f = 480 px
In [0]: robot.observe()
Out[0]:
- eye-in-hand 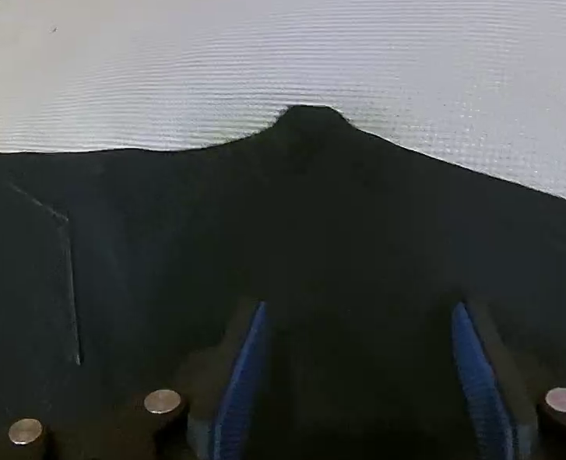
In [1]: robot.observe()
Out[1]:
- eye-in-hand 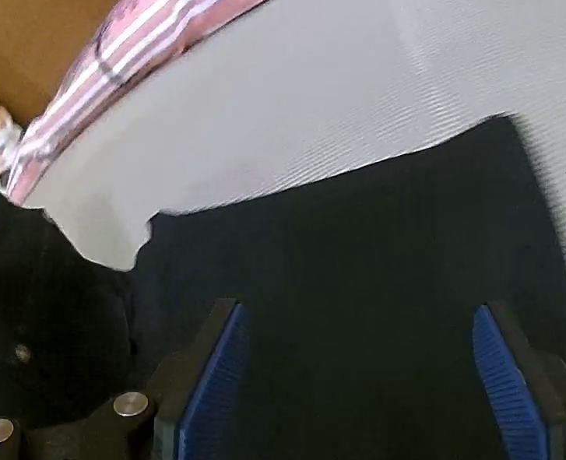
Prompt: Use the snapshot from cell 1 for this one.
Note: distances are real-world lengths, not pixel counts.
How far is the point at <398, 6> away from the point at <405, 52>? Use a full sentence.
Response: As the crow flies, the point at <398, 6> to the point at <405, 52> is 5.2 cm.

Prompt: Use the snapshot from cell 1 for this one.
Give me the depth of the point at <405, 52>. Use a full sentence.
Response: The distance between the lens and the point at <405, 52> is 29.1 cm.

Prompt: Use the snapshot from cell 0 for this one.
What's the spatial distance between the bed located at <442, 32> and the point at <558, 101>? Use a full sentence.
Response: A straight line from the bed located at <442, 32> to the point at <558, 101> would be 6.7 cm long.

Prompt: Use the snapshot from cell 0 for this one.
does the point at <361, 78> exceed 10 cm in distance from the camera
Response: yes

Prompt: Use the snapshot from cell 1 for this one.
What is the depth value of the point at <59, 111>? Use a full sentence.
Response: The camera sees the point at <59, 111> at a depth of 60.2 cm.

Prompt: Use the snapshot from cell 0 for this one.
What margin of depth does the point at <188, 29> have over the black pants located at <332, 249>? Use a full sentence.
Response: From the camera, the point at <188, 29> is more distant than the black pants located at <332, 249> by 12.1 cm.

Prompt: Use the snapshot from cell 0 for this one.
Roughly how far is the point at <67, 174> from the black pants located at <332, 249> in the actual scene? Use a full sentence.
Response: In the real scene, the point at <67, 174> and the black pants located at <332, 249> are separated by 13.3 cm, point to point.

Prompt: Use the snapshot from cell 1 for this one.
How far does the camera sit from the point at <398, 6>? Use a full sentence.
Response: The estimated depth of the point at <398, 6> from the camera is 31.4 cm.

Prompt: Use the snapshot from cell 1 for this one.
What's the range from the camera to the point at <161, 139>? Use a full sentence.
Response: The camera sees the point at <161, 139> at a depth of 45.9 cm.

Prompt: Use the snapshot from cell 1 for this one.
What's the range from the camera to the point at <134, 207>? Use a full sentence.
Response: In camera coordinates, the point at <134, 207> has a depth of 43.9 cm.

